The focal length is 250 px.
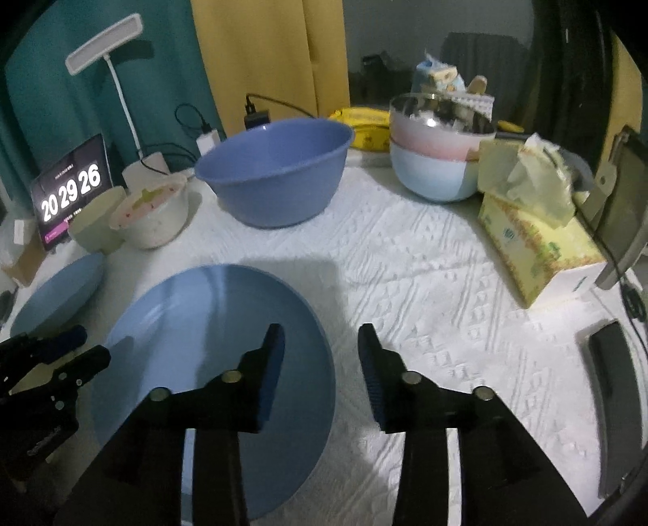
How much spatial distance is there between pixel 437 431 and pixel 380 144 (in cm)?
34.3

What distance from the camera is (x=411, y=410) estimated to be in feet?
0.21

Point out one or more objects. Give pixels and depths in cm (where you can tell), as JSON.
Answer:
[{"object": "large light blue plate", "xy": [211, 356], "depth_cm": 15.8}, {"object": "cream bowl", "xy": [97, 223]}, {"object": "deep blue bowl", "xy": [276, 174], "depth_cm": 17.4}, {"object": "soiled pink-and-white bowl", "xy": [152, 215], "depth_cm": 21.8}, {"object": "yellow tissue box", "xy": [535, 251], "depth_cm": 13.6}]

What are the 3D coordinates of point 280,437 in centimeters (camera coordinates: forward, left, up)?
(11.9, 2.4, -10.1)

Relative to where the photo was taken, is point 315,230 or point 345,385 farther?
point 315,230

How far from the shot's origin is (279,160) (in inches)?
11.72

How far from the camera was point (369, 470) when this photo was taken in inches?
4.07

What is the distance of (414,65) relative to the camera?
0.47 metres

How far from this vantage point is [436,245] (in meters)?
0.21

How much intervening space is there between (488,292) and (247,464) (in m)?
0.21

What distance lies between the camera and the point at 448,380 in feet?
0.43

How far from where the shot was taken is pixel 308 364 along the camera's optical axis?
5.70 inches

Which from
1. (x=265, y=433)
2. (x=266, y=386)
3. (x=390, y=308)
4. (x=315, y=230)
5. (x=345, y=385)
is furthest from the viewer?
(x=315, y=230)

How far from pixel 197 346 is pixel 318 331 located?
9.7cm

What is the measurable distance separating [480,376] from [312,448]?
115mm

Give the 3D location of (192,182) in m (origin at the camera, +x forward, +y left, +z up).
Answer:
(0.385, 0.228, 0.145)

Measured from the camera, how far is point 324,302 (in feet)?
0.62

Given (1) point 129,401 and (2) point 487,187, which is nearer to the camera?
(1) point 129,401
